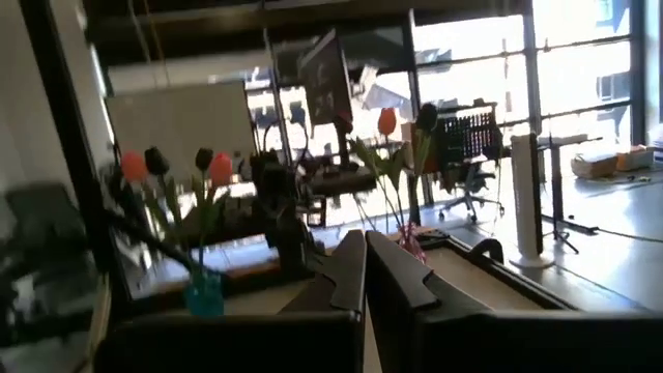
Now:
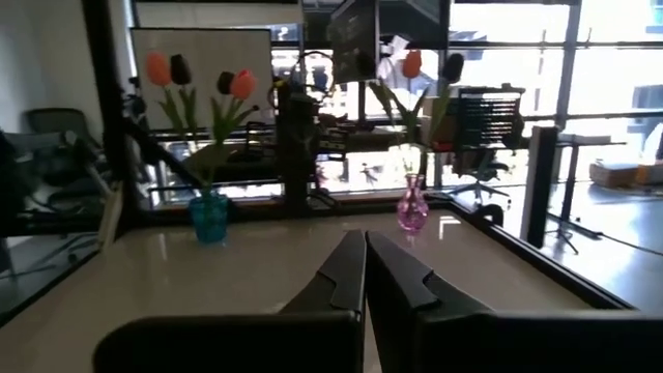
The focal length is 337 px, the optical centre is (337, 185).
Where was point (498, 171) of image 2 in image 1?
[486, 180]
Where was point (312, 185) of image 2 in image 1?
[305, 245]
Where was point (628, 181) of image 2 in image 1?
[610, 171]
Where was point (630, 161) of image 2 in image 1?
[608, 151]
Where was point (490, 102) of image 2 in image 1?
[465, 118]
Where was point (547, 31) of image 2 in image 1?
[506, 40]
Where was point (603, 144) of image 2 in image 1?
[580, 142]
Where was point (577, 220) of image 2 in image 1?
[570, 217]
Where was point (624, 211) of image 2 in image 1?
[613, 202]
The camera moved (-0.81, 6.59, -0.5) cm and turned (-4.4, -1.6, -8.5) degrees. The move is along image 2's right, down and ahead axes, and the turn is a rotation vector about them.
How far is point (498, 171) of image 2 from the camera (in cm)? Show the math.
Same point in image 1: (486, 180)
Lens distortion: small
Corrected for the turn = (486, 180) rotated by (4.4, 1.6, 8.5) degrees = (499, 177)
Disparity in y = 177 - 171 = 6 px, too small to triangulate
Depth ≈ 345.8 cm
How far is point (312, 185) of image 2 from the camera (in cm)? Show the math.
Same point in image 1: (305, 245)
Lens distortion: small
Corrected for the turn = (305, 245) rotated by (4.4, 1.6, 8.5) degrees = (308, 214)
Disparity in y = 214 - 185 = 29 px
Pixels from centre = 214 - 185 = 29 px
Depth = (focal length · move down - pixels from centre · move ahead) / disparity = (337 · 6.59 - 29 · (-0.5)) / 29 = (2220.83 - (-14.5)) / 29 = 2235.33 / 29 = 77.1 cm
